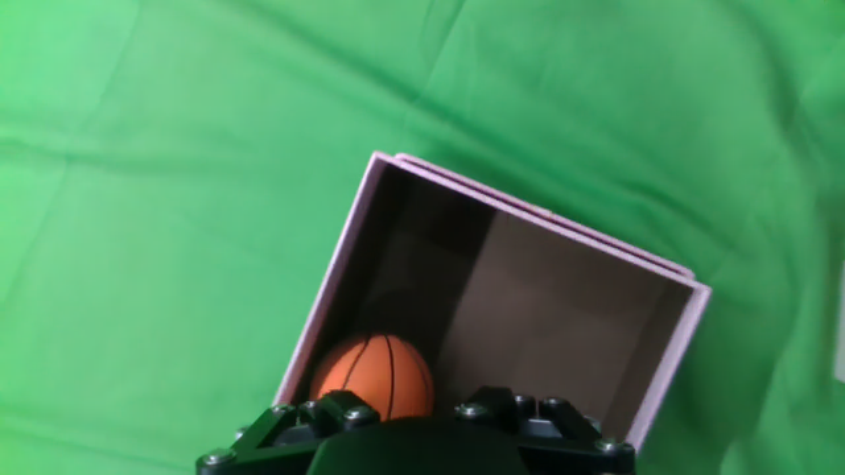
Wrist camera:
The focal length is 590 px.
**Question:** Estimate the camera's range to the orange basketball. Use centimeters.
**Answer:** 27.0

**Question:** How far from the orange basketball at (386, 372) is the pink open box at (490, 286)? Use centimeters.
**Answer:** 7.8

